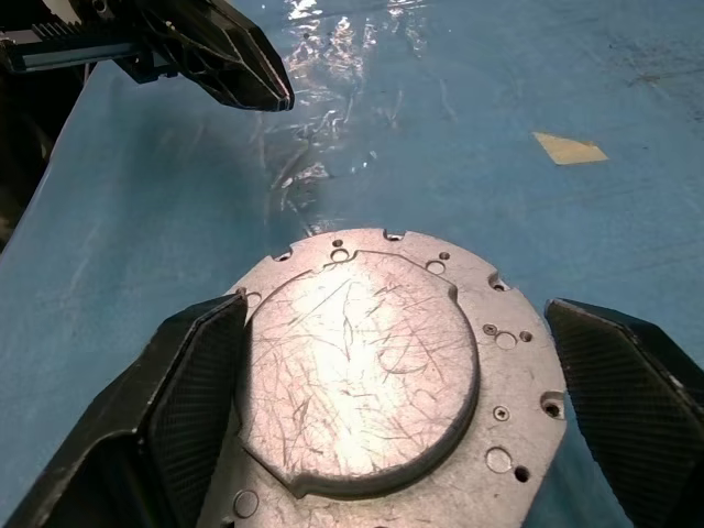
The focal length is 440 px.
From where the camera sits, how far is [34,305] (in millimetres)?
176

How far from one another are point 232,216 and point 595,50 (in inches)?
9.69

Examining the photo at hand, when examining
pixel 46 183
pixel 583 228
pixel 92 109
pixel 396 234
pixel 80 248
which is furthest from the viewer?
pixel 92 109

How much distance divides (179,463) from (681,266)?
17.9 centimetres

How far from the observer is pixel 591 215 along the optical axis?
0.588 feet

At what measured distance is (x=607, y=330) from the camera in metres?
0.08

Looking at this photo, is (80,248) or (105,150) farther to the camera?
(105,150)

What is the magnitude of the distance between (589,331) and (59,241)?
0.22 meters

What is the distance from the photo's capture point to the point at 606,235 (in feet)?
0.56

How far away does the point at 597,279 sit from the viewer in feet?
0.52

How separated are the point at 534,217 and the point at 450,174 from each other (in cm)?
4.4

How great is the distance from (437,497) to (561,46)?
29.8cm

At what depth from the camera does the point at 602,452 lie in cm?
7.8

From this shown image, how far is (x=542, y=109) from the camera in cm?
23.2

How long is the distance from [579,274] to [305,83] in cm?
19.9

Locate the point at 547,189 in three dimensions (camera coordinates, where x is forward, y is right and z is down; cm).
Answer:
(19.1, 8.9, -3.4)

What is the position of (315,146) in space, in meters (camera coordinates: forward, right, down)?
(0.229, -0.017, -0.063)

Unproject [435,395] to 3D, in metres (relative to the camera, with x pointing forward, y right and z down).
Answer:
(0.080, 0.016, 0.024)

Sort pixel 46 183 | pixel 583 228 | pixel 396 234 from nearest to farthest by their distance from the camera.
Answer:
pixel 396 234
pixel 583 228
pixel 46 183

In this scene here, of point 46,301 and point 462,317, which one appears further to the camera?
point 46,301

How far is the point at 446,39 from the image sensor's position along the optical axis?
0.975 ft

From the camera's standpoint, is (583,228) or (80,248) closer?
(583,228)

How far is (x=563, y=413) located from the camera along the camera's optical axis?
8.1cm
